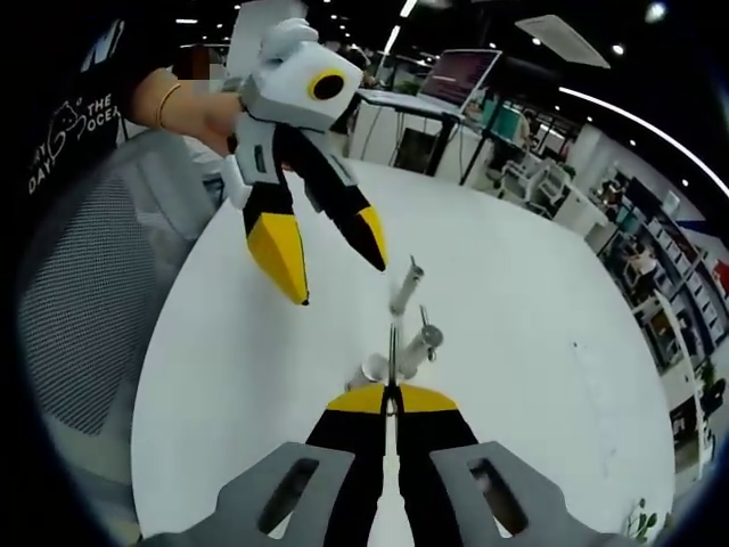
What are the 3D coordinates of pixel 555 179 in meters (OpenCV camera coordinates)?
(2.684, -1.517, 2.757)

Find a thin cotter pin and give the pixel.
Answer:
(392,352)

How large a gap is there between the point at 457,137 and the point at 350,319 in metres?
2.00

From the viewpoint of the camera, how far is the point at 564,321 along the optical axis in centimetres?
33.6

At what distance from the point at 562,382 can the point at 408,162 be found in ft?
7.29

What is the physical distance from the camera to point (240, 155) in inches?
4.05

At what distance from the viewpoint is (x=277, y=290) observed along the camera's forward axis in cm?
23.9

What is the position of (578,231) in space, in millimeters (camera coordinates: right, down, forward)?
(2714, -638, 2447)

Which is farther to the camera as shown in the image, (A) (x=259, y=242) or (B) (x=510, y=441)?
(B) (x=510, y=441)

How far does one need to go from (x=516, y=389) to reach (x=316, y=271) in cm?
27.2

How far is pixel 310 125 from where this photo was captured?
15.4 centimetres

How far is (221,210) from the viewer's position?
299 mm

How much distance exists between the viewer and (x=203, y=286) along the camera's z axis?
21.2 centimetres

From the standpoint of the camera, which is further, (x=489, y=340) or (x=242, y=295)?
(x=489, y=340)

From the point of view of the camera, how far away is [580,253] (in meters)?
0.61

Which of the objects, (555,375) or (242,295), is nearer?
(242,295)

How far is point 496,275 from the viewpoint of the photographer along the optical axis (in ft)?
1.19

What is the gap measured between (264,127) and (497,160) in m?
4.07
